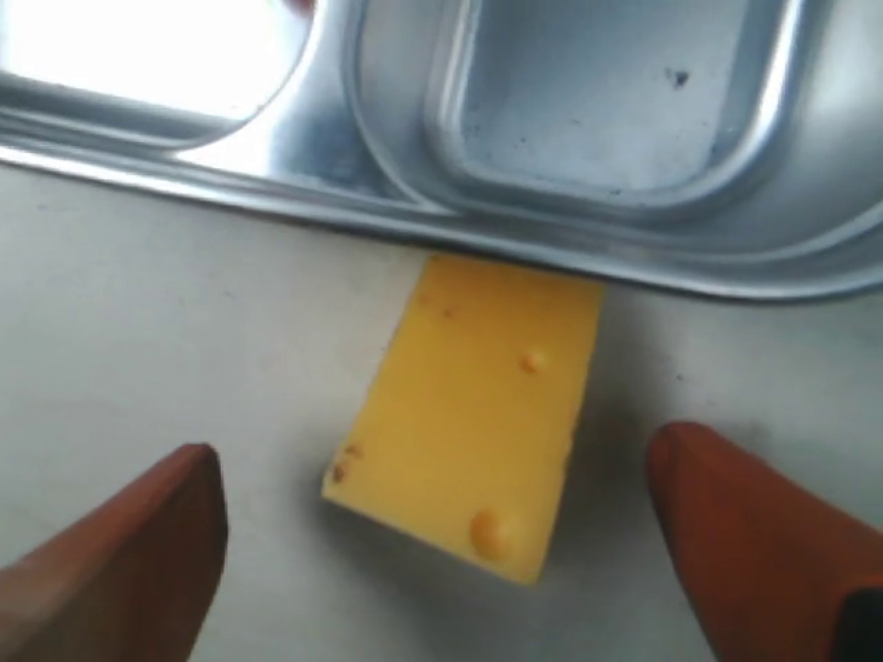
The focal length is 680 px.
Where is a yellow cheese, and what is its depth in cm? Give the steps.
Location: (455, 451)
Edges: (384, 358), (570, 439)
Size in pixels = sqrt((570 - 384)**2 + (439 - 358)**2) = 203 px
Actual size ~ 3.3 cm
Depth = focal length * actual size / size in pixels = 680 * 3.3 / 203 = 11.1 cm
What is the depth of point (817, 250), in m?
0.086
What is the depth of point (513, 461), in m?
0.105
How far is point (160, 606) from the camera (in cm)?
9.6
